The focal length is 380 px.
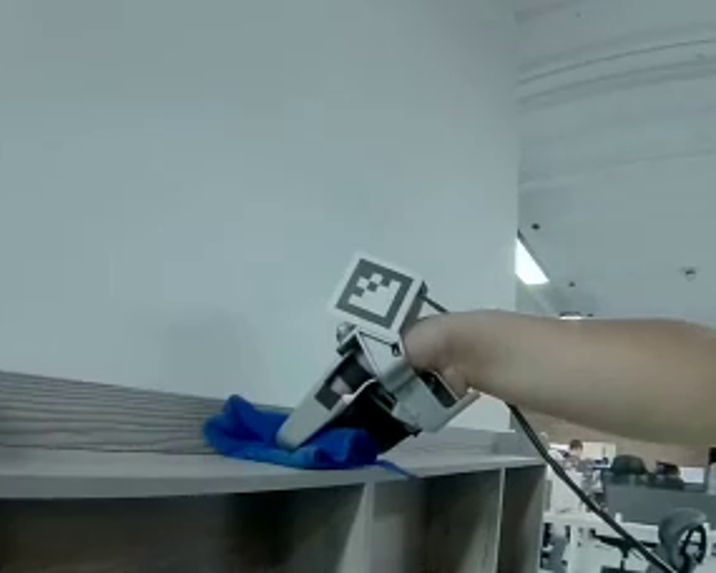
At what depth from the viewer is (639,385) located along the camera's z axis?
0.23m

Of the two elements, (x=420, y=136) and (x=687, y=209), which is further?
(x=687, y=209)

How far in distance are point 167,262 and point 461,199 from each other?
0.62 metres

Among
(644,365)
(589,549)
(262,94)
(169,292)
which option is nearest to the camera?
(644,365)

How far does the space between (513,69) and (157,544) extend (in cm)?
160.7

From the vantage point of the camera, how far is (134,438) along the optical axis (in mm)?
288

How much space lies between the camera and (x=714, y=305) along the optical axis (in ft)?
9.88

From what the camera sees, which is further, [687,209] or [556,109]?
[687,209]

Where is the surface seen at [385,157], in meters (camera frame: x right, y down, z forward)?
(0.040, -0.210, 0.638)

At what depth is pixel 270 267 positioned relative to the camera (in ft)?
1.46

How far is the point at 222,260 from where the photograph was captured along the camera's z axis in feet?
1.33

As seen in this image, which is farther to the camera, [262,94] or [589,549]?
[589,549]

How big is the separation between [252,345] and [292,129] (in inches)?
10.96

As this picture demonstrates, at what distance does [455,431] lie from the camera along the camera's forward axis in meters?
0.65

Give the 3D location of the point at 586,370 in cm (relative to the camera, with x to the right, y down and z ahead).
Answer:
(17.8, 5.8, 25.8)

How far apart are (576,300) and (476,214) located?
3.57 meters

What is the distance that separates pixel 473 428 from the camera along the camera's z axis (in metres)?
0.70

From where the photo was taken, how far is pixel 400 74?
0.72 m

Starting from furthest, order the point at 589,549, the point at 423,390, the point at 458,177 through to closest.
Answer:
the point at 589,549 > the point at 458,177 > the point at 423,390

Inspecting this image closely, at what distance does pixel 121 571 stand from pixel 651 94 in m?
2.35

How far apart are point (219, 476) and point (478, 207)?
814mm

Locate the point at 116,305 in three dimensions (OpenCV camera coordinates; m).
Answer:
(-0.209, 0.005, 0.323)

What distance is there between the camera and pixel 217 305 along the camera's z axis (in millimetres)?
390
